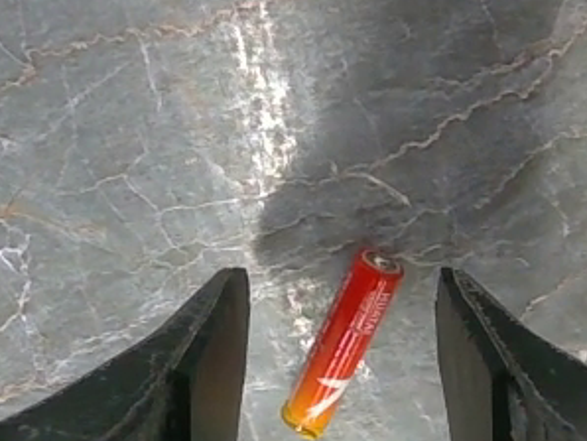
Who's farther from the camera here, the point at (467, 296) or the point at (257, 233)?
Answer: The point at (257, 233) is further away.
Does the point at (48, 188) appear closer to the camera than the point at (377, 42) in this picture?
Answer: no
For this image, is the point at (150, 339) less than 77 mm away from the camera?
Answer: no
So how far is the point at (150, 339) from the point at (377, 42) (millimeters)?
Answer: I'd say 68 mm.
Distance of the point at (530, 20) from camera < 72 mm?
Answer: no
Please report the distance between the lens and the point at (499, 32). Use millimeters.
Answer: Close to 136 mm.
Roughly how far is the point at (499, 32) from the point at (257, 233) in the actual scene (millimeters)?
Answer: Looks like 63 mm.
